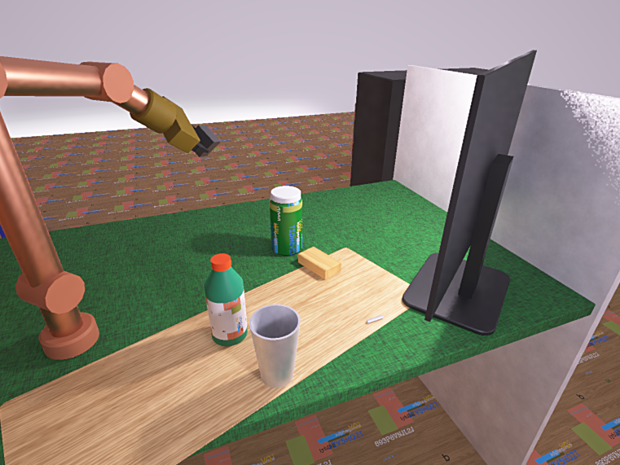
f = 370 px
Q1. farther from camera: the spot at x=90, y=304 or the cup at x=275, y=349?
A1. That's the spot at x=90, y=304.

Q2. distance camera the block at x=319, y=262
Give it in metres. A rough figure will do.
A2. Maybe 0.80 meters.

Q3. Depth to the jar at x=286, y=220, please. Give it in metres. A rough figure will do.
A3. It's 0.82 meters away.

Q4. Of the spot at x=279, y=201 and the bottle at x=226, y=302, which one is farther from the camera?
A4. That would be the spot at x=279, y=201.

